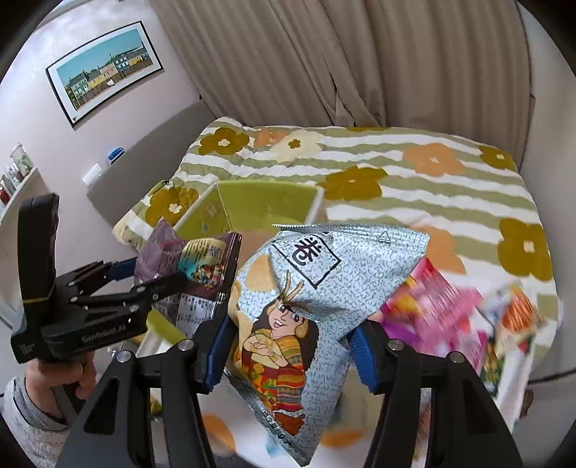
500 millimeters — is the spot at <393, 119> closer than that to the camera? nope
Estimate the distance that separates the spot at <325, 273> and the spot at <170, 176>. 1423 millimeters
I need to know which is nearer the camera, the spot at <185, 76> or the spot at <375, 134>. the spot at <375, 134>
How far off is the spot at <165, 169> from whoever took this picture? 1176 millimeters
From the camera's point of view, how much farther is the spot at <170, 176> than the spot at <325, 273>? 1113 millimeters
